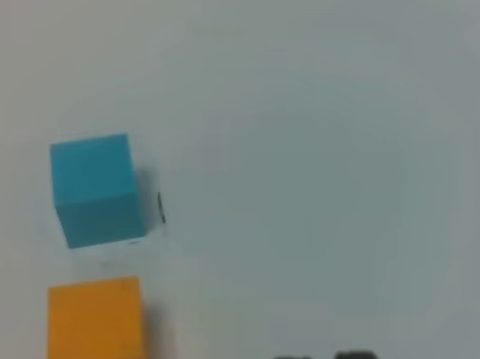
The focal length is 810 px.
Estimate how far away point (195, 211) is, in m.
0.447
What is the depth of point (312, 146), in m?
0.480
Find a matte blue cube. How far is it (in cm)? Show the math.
Location: (94, 182)
Edge pixels: (87, 140), (104, 242)
Size in pixels = sqrt((104 - 87)^2 + (242 - 140)^2) = 103 px
Actual size ≈ 5.4 cm
Distance from the camera = focal length * actual size / size in pixels = 810 * 5.4 / 103 = 42.5 cm
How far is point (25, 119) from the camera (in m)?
0.487
